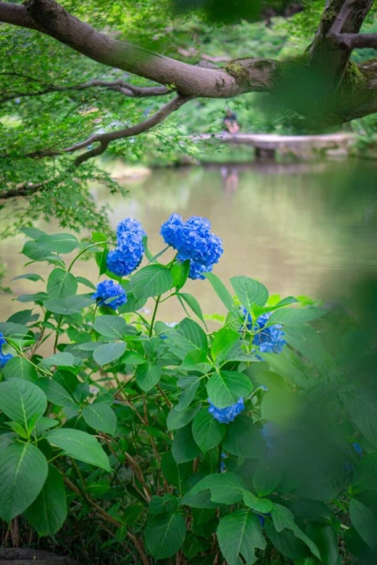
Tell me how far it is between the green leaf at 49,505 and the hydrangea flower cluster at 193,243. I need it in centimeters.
Estimated: 63.8cm.
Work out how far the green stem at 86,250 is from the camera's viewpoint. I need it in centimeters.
About 230.8cm.
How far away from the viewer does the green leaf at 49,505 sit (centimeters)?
The camera is 179.4cm from the green leaf at 49,505.
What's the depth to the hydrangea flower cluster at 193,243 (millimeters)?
The camera is 2050mm from the hydrangea flower cluster at 193,243.
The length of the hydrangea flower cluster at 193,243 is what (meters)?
Probably 0.148m.
